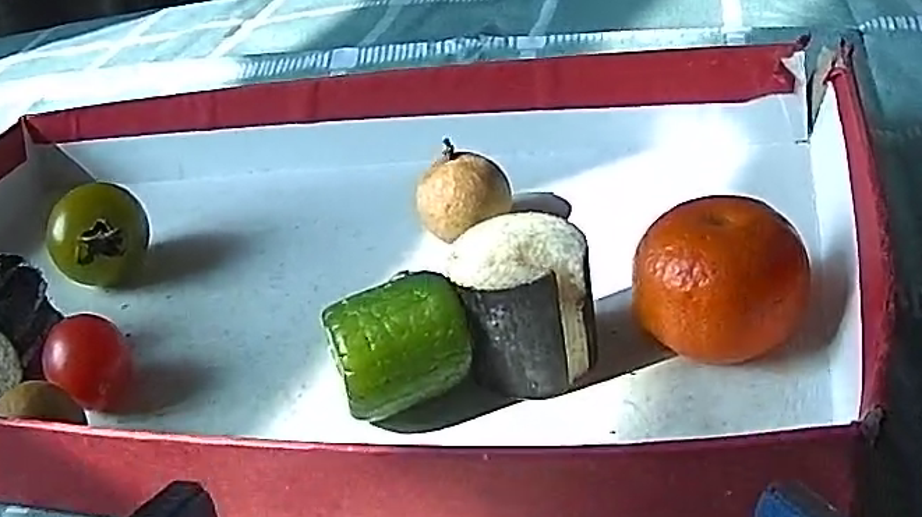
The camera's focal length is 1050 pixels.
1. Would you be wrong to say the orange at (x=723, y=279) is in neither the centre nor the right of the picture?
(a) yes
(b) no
a
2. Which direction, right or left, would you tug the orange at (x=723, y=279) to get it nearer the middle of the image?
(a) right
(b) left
b
